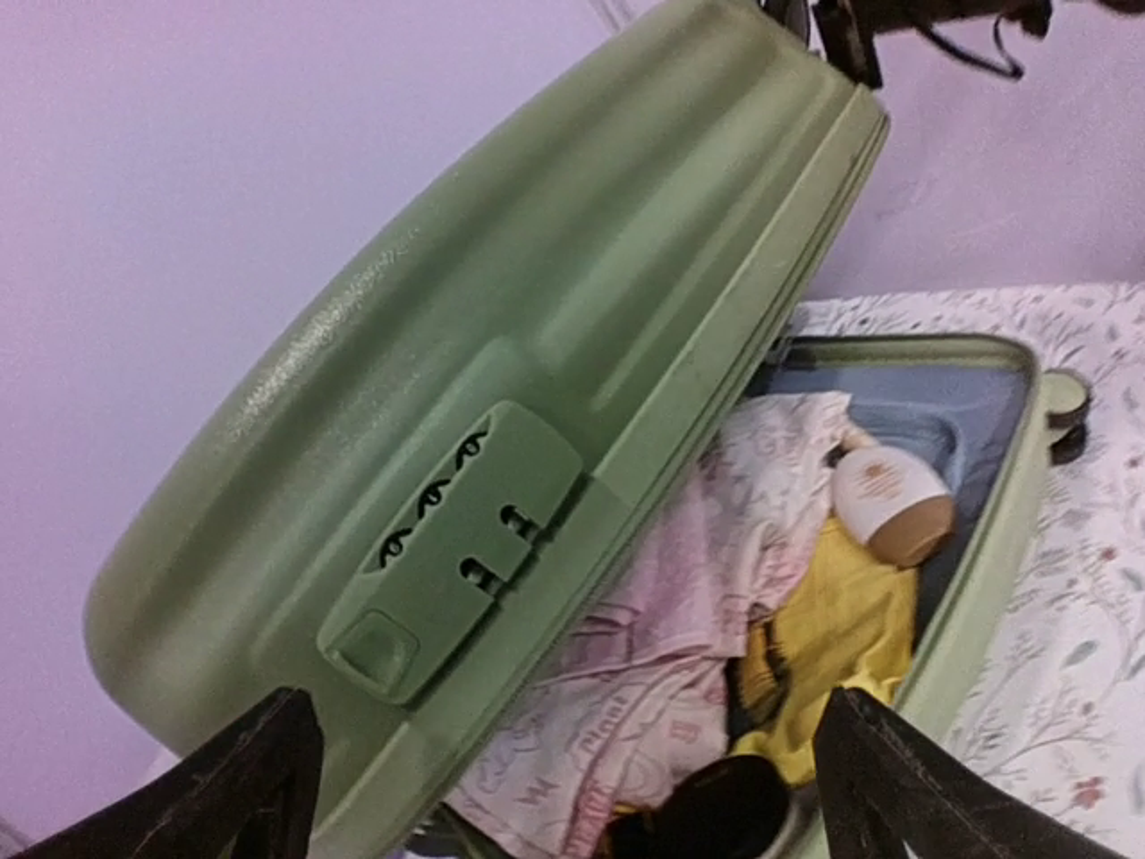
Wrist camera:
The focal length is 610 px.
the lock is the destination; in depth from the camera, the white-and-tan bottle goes closer
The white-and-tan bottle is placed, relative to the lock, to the right in this shot.
